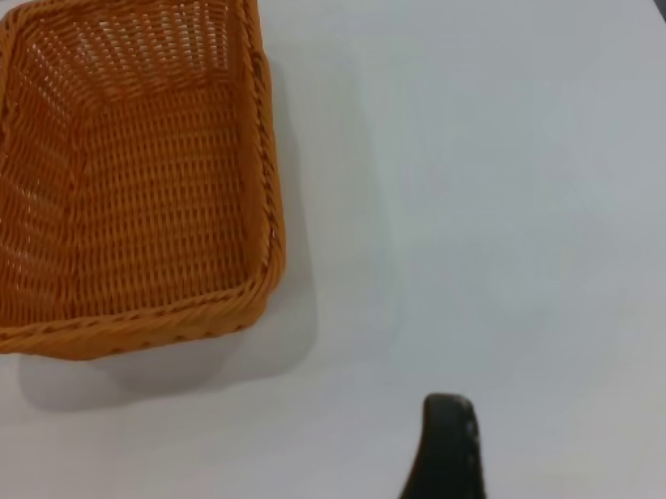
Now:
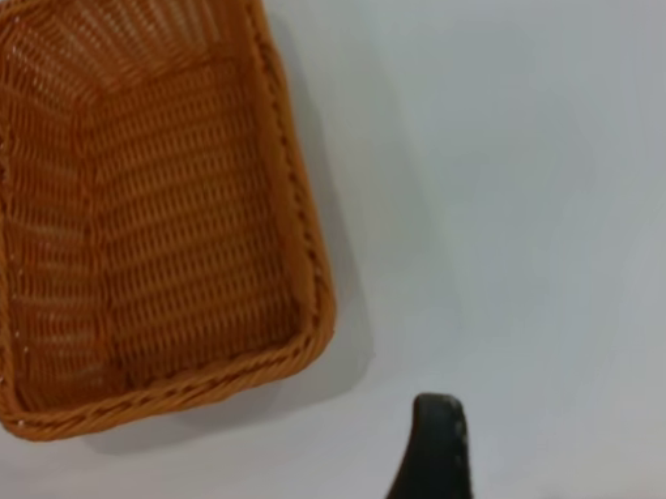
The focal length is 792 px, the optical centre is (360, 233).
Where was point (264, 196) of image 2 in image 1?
[236, 197]
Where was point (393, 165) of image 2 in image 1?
[358, 183]
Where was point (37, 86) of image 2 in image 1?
[47, 82]
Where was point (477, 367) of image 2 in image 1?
[412, 360]
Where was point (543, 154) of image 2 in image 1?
[494, 187]
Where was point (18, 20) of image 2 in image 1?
[43, 20]
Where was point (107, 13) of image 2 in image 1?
[122, 27]
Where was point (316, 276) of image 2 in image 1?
[272, 234]
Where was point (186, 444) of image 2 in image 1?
[123, 406]
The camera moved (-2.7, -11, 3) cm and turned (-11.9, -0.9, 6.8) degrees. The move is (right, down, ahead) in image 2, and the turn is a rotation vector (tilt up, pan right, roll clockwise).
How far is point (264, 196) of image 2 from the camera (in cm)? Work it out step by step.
Same point in image 1: (236, 197)
Lens distortion: small
Corrected for the turn = (236, 197) rotated by (11.9, 0.9, -6.8) degrees = (232, 44)
Shift in y = 44 - 196 = -152 px
Pixels from centre = 44 - 233 = -189 px
Depth = (focal length * move down - pixels from centre * move ahead) / shift = (792 * (-11) - (-189) * 3) / (-152) = (-8712 - (-567)) / (-152) = -8145 / (-152) = 53.6 cm
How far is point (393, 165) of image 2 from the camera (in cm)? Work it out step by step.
Same point in image 1: (358, 183)
Lens distortion: small
Corrected for the turn = (358, 183) rotated by (11.9, 0.9, -6.8) degrees = (354, 13)
Shift in y = 13 - 165 = -152 px
Pixels from centre = 13 - 233 = -220 px
Depth = (focal length * move down - pixels from centre * move ahead) / shift = (792 * (-11) - (-220) * 3) / (-152) = (-8712 - (-660)) / (-152) = -8052 / (-152) = 53.0 cm
